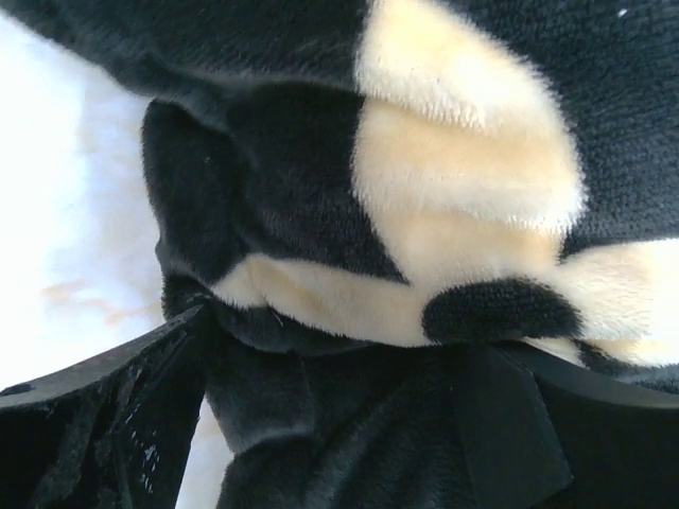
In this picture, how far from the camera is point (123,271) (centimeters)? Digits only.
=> 19.9
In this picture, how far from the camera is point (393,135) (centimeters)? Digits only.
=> 8.7
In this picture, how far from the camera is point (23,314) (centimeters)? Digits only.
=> 18.0
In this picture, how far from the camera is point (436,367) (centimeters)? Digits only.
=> 13.4
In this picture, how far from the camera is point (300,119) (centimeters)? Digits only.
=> 9.7
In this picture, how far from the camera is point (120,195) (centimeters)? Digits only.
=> 19.7
